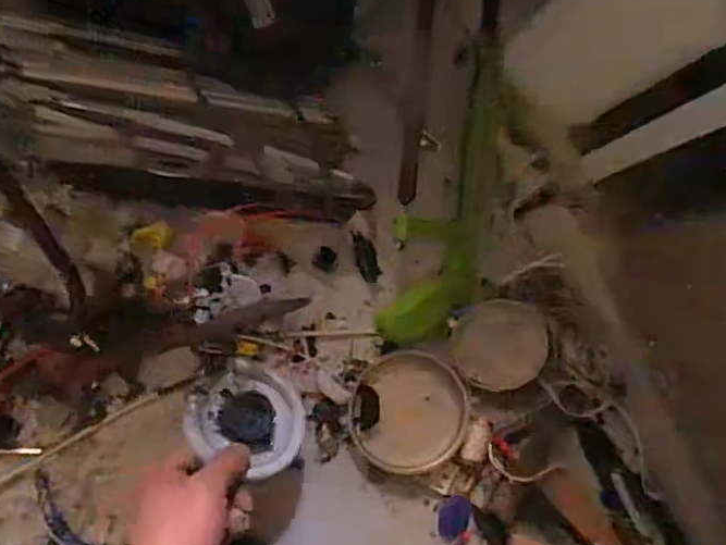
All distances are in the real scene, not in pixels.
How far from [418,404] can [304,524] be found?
15.3cm

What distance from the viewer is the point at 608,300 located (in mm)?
619

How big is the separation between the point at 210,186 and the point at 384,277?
0.601 ft

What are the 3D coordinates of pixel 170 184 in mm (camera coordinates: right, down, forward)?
(-172, -78, 565)

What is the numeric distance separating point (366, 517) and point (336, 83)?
40.4 cm

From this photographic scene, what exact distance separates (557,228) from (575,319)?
0.09 metres

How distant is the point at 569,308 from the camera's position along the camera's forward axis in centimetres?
62.8

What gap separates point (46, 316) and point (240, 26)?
0.31 m

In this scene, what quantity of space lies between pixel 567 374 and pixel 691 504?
15.3 cm

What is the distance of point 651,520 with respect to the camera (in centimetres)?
61.1

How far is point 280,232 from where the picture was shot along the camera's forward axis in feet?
1.97

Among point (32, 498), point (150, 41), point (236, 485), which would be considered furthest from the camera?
point (150, 41)

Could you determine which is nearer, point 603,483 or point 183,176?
point 183,176

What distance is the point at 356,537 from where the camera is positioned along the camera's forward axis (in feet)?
1.93

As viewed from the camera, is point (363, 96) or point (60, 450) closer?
point (60, 450)

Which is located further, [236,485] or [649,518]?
[649,518]

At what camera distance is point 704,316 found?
575 mm

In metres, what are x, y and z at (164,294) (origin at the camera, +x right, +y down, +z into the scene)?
(-0.178, 0.020, 0.563)

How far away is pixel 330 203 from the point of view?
61.2cm

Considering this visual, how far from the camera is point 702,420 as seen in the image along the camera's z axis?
1.927 feet

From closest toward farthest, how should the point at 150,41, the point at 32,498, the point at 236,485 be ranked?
the point at 236,485, the point at 32,498, the point at 150,41

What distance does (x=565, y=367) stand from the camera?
2.064ft

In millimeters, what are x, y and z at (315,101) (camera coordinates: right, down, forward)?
(-46, -158, 606)
